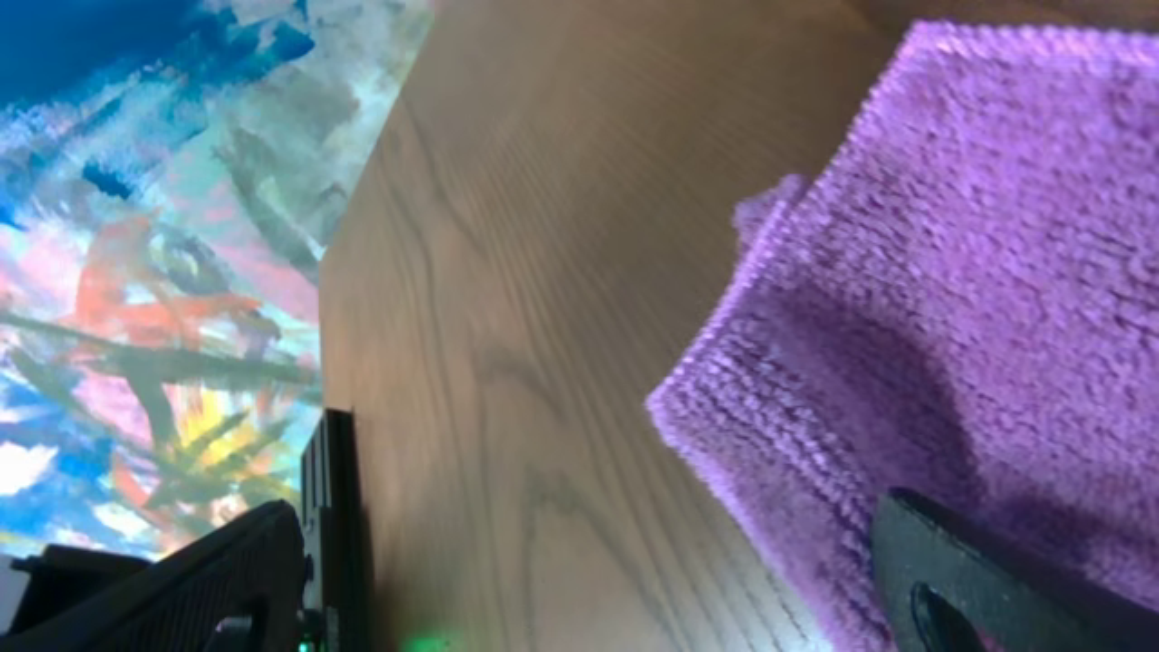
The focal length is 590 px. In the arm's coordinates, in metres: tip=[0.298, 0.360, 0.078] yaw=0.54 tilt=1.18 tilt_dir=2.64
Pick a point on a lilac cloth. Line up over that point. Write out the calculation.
Lilac cloth: pixel (924, 354)
Going straight down, the gripper lands at: (853, 574)
Error right in the picture ≈ 0.045 m
Error up in the picture ≈ 0.029 m
Picture right, in the arm's axes = (cos(yaw), sin(yaw)) = (cos(0.54), sin(0.54)) = (0.858, 0.514)
Picture up, in the arm's axes = (-sin(yaw), cos(yaw)) = (-0.514, 0.858)
Move = error right × picture right + error up × picture up = 0.045 × (0.858, 0.514) + 0.029 × (-0.514, 0.858) = (0.024, 0.048) m
Goal = tip + move = (0.298, 0.360) + (0.024, 0.048) = (0.322, 0.408) m
Length of the move = √(0.024² + 0.048²) = 0.054 m
Lined up to begin with (within 0.02 m)? 0.054 ≥ 0.02, so no
